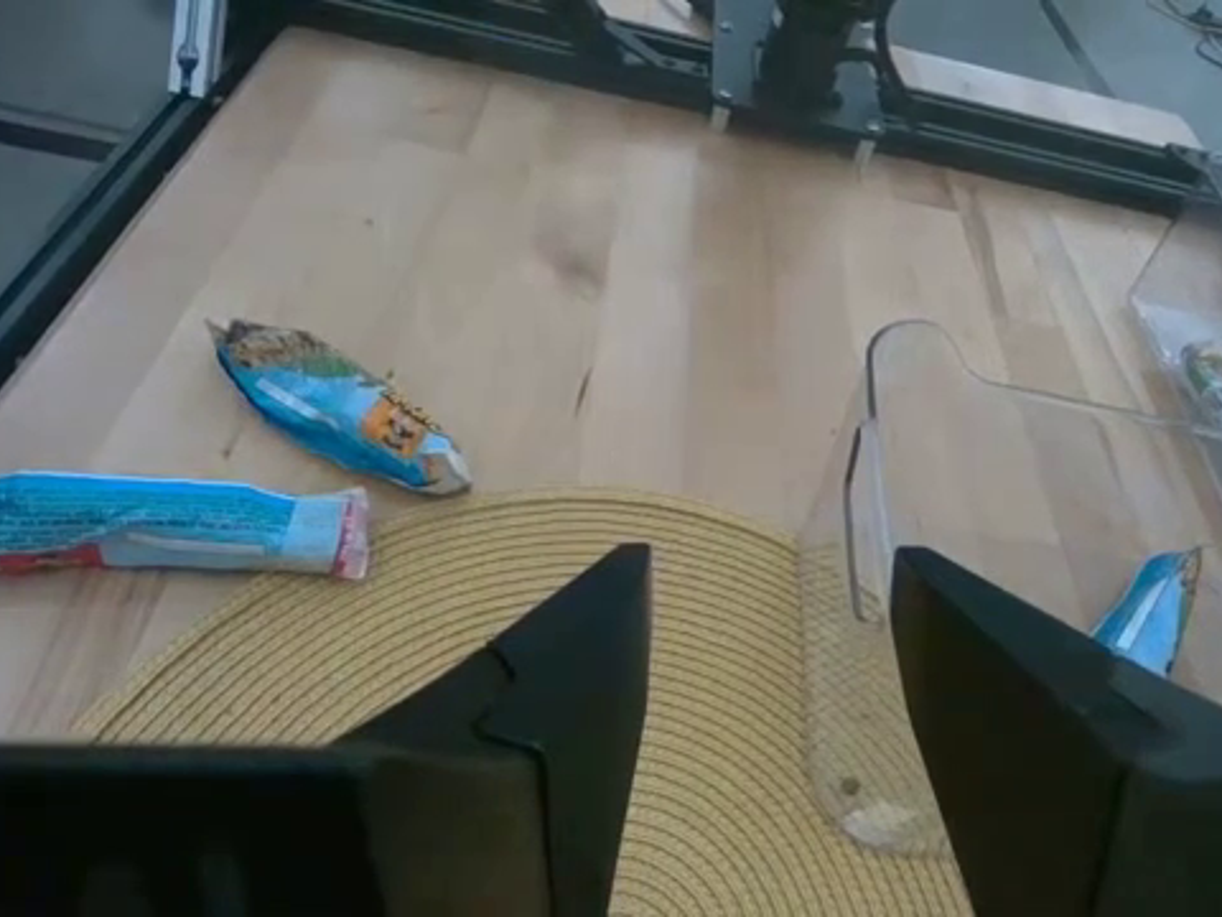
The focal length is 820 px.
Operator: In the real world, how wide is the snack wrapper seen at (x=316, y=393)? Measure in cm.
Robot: 3.8 cm
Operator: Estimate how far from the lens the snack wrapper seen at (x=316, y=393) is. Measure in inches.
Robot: 13.2 in
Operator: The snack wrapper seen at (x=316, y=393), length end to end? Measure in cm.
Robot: 13.0 cm
